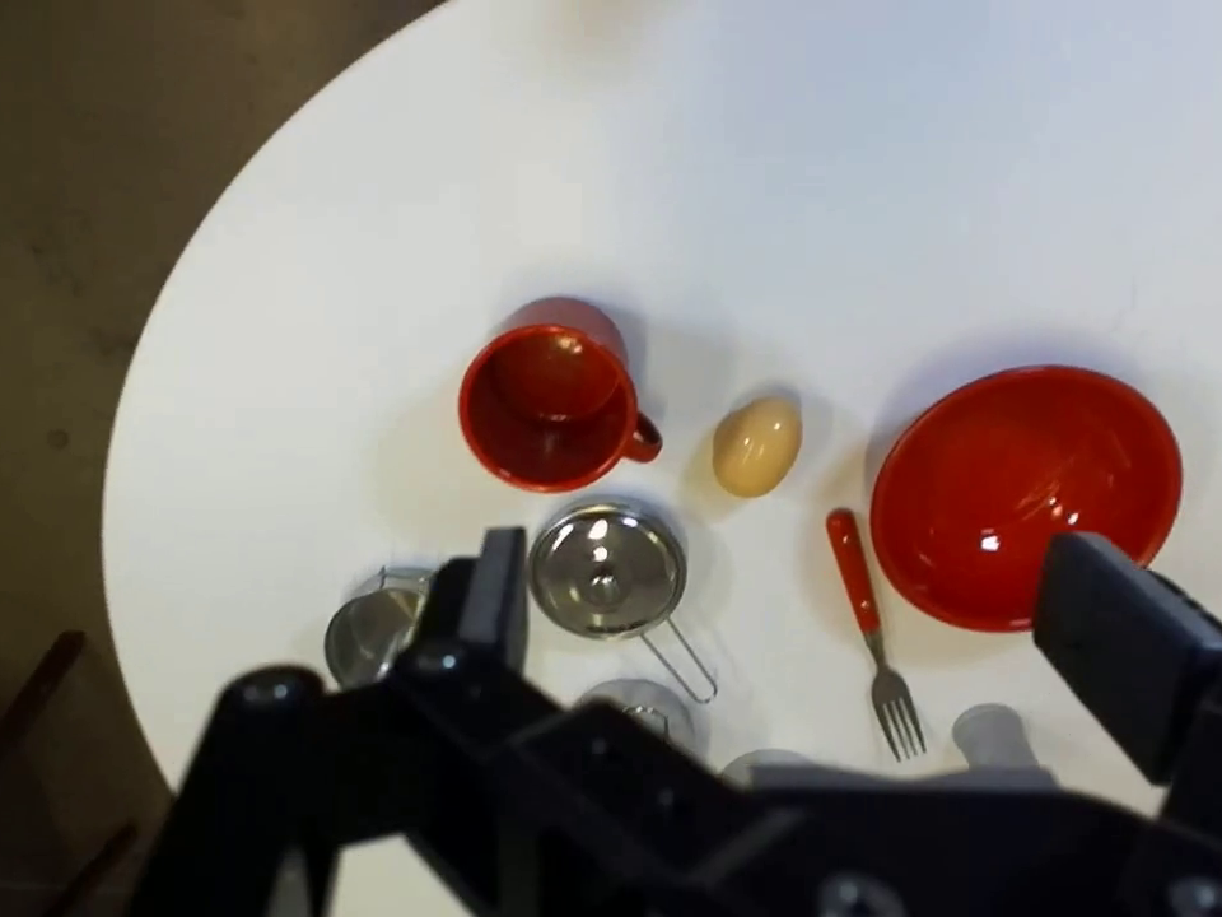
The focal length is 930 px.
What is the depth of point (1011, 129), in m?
0.486
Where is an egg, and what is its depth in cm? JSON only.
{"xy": [759, 448], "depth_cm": 52.7}
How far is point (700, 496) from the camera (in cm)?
58.4
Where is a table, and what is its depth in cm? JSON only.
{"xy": [360, 256], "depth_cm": 53.6}
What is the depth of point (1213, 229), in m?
0.500
